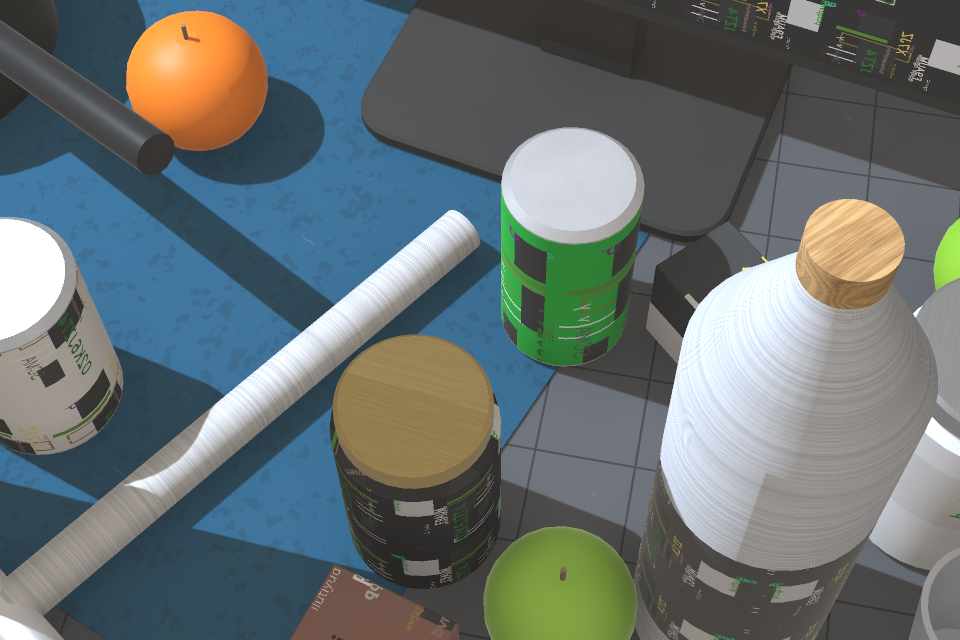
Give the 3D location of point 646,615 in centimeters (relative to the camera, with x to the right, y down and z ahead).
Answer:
(7.5, 13.3, 68.9)

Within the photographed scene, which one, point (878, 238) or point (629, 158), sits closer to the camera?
point (878, 238)

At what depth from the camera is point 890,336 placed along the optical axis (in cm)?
48.3

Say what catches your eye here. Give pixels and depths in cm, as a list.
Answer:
- can [568,244]: 69.1 cm

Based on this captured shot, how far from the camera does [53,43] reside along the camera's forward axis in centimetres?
90.2

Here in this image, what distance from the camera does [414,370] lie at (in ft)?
2.125

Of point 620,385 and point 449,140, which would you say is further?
point 449,140

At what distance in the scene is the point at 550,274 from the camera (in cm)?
71.5

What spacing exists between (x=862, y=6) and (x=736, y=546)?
0.313 m

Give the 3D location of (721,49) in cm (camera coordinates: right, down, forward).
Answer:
(14.0, -15.7, 88.7)

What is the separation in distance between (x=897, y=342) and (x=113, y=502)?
398 millimetres

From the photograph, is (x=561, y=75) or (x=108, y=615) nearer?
(x=108, y=615)

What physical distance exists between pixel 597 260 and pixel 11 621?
0.314 meters

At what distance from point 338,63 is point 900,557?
1.387 feet

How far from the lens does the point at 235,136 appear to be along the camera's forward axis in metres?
0.842

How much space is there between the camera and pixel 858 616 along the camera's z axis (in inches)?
28.46

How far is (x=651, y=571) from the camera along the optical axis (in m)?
0.653

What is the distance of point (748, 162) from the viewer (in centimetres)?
84.6
